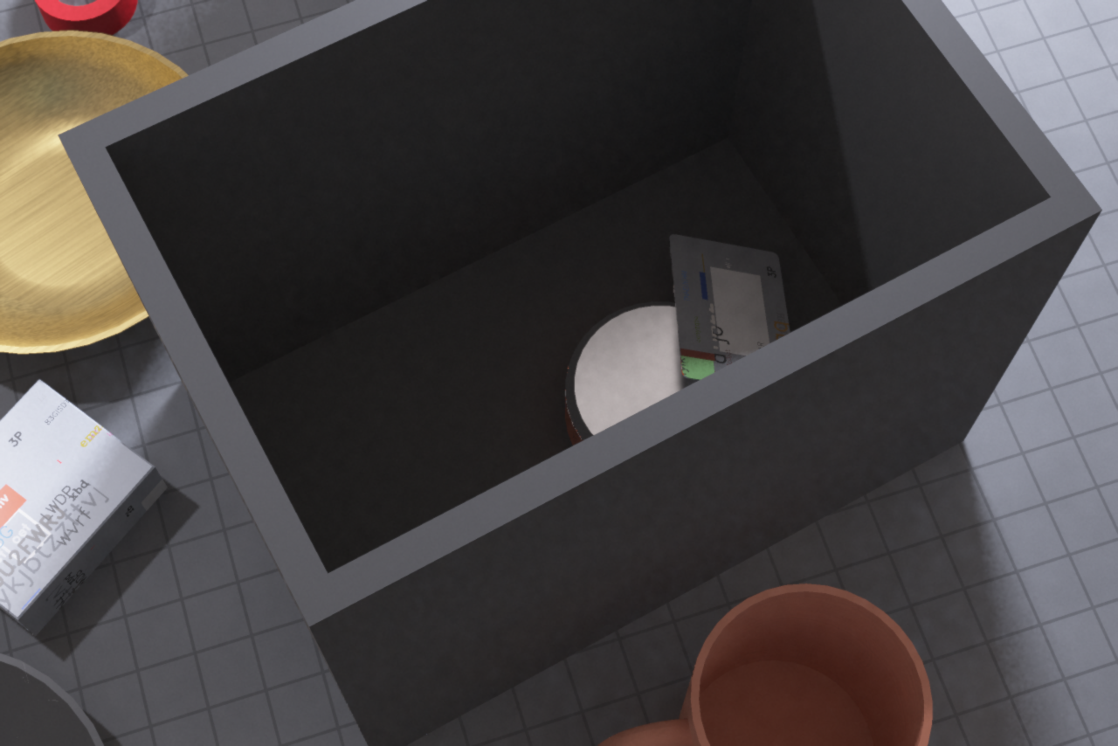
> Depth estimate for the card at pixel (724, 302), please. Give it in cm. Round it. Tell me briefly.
Somewhere near 79 centimetres.
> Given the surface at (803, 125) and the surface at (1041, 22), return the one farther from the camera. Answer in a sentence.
It's the surface at (1041, 22).
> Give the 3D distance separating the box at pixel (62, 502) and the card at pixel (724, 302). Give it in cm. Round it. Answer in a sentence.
That's roughly 30 centimetres.
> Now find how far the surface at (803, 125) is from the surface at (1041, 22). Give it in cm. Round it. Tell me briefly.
Just about 20 centimetres.
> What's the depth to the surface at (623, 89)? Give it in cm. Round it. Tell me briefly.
76 centimetres, roughly.
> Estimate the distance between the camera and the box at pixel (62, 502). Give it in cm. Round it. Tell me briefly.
Maybe 76 centimetres.
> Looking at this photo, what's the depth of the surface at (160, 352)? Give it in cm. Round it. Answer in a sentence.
Its depth is about 82 centimetres.
